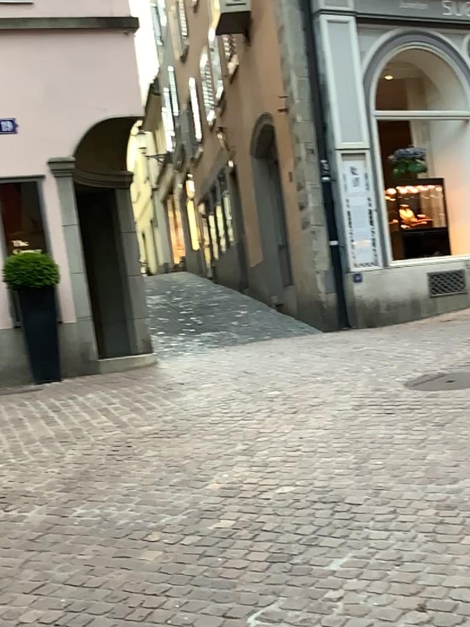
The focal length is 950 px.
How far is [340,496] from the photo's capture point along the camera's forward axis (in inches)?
177

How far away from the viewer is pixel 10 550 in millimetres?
4322

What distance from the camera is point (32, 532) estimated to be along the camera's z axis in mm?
4551

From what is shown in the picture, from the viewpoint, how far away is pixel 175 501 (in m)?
4.76

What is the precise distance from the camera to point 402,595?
127 inches
